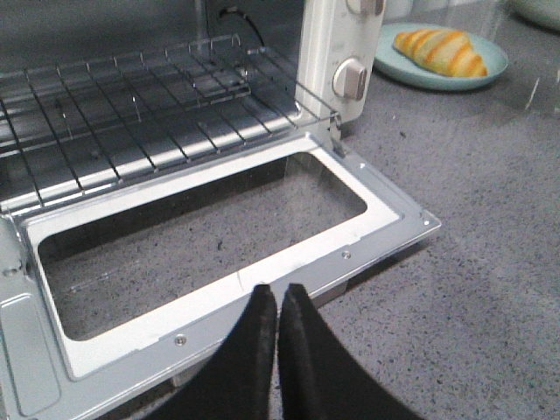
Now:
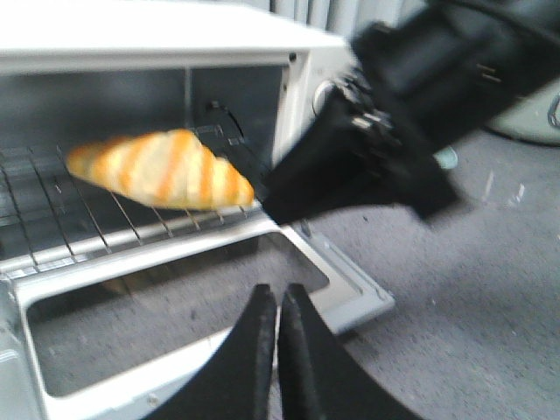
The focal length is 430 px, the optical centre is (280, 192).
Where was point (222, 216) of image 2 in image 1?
[244, 138]
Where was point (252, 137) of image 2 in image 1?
[274, 46]
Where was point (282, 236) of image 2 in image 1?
[311, 157]
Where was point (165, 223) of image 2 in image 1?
[182, 148]
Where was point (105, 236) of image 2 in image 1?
[116, 166]
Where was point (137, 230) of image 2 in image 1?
[152, 158]
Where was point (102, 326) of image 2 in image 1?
[124, 260]
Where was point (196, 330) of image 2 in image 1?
[223, 261]
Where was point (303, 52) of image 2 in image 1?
out of view
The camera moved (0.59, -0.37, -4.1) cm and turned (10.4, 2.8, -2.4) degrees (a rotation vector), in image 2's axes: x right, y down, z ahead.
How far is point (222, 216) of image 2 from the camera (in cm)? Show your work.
Match in image 1: (244, 138)
Lens distortion: small
Without the rotation = (244, 138) rotated by (-10.4, -2.8, 2.4) degrees = (224, 214)
Disparity in x = 224 - 222 = 2 px, too small to triangulate
Depth ≈ 41.2 cm
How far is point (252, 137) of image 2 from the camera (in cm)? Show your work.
Match in image 1: (274, 46)
Lens distortion: small
Without the rotation = (274, 46) rotated by (-10.4, -2.8, 2.4) degrees = (258, 128)
Disparity in y = 128 - 137 = -9 px, too small to triangulate
Depth ≈ 47.6 cm
